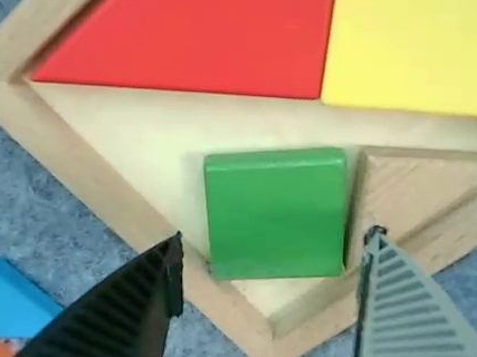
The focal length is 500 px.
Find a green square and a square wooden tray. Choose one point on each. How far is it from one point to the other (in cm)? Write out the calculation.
Green square: pixel (276, 211), depth ≈ 13.1 cm
Square wooden tray: pixel (20, 98), depth ≈ 12.2 cm
Difference in the image plane ≈ 6.9 cm
Depth difference = 13.1 − 12.2 = 0.9 cm
Distance = √(difference in the image plane² + depth difference²) = √(6.9² + 0.9²) = 7.0 cm
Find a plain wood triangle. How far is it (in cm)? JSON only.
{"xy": [418, 186], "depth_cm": 12.8}
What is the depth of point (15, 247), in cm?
14.9
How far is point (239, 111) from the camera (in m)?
0.127
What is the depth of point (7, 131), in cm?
12.6
